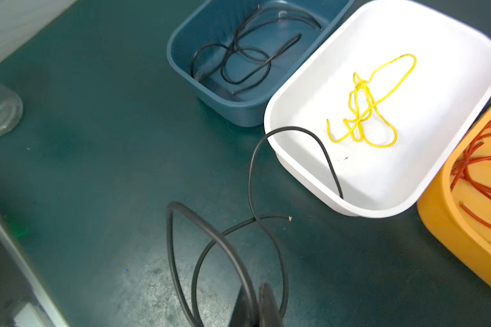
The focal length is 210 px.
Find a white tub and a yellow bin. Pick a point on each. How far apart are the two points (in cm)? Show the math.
White tub: at (434, 106), depth ~ 27.3 cm
Yellow bin: at (477, 245), depth ~ 17.4 cm
Gap across the image ~ 14.3 cm
Depth gap = 27.3 - 17.4 = 9.9 cm
Straight-line distance = sqrt(gap across the image**2 + depth gap**2) = sqrt(14.3**2 + 9.9**2) = 17.4 cm
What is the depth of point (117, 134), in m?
0.318
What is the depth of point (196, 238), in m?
0.257
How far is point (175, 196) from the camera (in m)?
0.278
